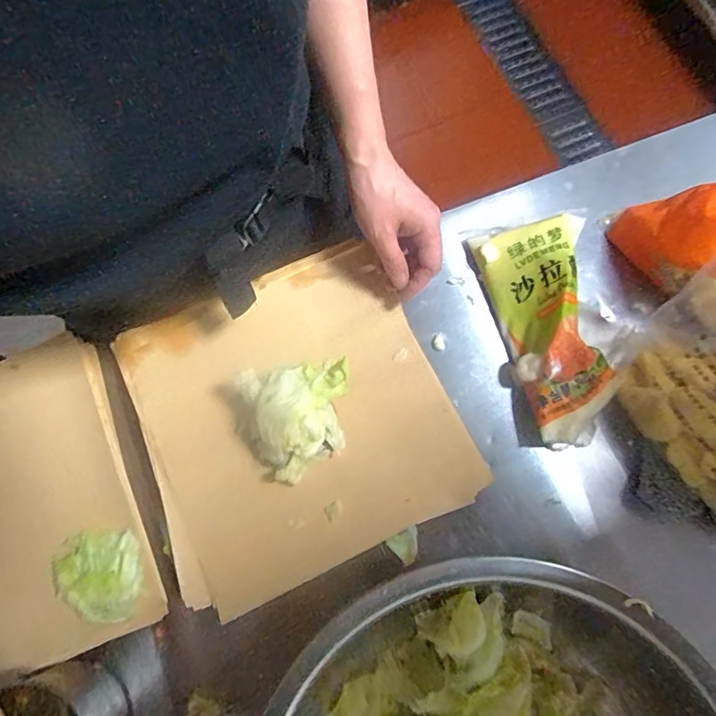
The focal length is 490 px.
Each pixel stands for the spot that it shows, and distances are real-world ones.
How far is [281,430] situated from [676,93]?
1.487 metres

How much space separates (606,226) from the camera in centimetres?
59.6

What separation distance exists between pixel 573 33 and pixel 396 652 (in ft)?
5.877

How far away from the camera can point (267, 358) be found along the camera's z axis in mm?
544

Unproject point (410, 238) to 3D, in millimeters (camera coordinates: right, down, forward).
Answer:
(53, -119, 494)

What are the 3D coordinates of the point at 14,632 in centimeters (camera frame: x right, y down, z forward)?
(-30.3, 24.2, 43.5)

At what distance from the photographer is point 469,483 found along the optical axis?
49.5cm

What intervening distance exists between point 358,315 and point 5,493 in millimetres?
401

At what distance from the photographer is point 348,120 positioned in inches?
17.82

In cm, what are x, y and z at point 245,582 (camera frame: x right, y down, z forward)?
(-10.9, 21.8, 48.0)

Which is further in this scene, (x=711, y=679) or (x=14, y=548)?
(x=14, y=548)

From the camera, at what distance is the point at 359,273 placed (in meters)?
0.569

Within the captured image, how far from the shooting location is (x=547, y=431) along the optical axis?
48.9cm

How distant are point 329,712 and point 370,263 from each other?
17.65 inches

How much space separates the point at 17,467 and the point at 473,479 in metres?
0.465

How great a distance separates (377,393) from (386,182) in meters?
0.214

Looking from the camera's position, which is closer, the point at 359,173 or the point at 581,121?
the point at 359,173

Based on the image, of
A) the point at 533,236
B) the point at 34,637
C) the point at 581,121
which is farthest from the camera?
the point at 581,121

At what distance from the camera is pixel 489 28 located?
5.429ft

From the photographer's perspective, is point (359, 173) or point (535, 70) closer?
point (359, 173)

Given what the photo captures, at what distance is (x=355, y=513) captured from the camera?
19.51 inches

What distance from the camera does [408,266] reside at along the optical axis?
20.14 inches

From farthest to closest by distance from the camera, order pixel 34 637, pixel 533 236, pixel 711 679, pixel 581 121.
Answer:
1. pixel 581 121
2. pixel 533 236
3. pixel 34 637
4. pixel 711 679
